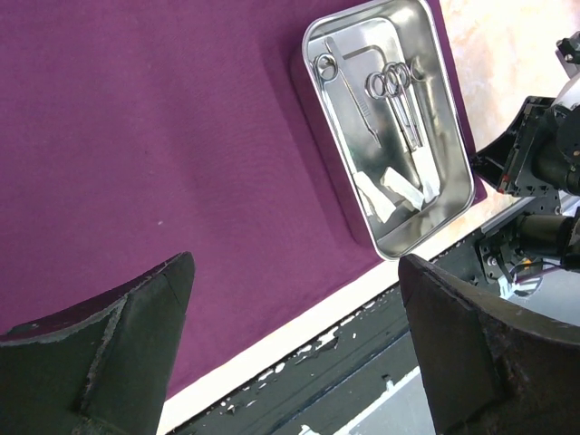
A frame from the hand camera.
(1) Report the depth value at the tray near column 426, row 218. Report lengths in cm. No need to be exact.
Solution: 43 centimetres
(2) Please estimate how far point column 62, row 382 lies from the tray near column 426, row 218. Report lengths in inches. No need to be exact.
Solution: 16 inches
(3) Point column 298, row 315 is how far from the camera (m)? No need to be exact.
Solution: 0.37 metres
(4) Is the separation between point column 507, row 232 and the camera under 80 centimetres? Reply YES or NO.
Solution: YES
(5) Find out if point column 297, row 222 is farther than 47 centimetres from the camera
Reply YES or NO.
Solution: NO
